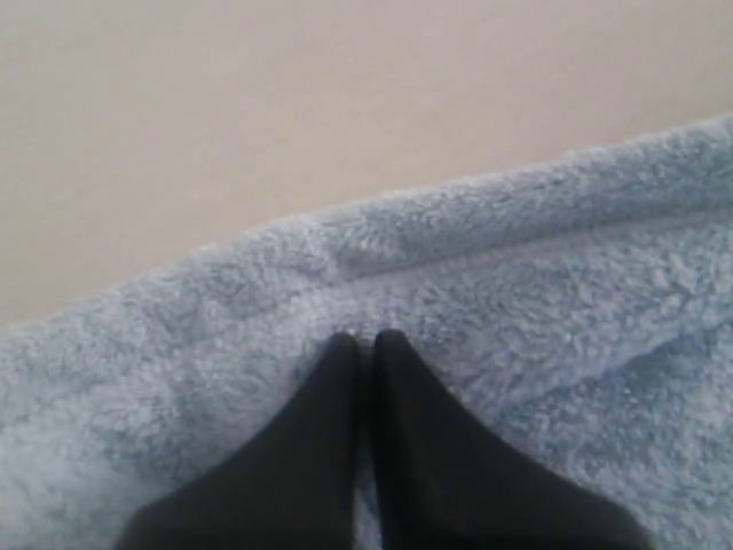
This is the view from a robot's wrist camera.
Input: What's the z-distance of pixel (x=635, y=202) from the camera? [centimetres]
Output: 13 centimetres
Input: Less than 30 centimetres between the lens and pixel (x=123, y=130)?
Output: yes
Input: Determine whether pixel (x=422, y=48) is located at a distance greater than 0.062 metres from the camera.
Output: yes
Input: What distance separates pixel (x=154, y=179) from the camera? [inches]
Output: 5 inches
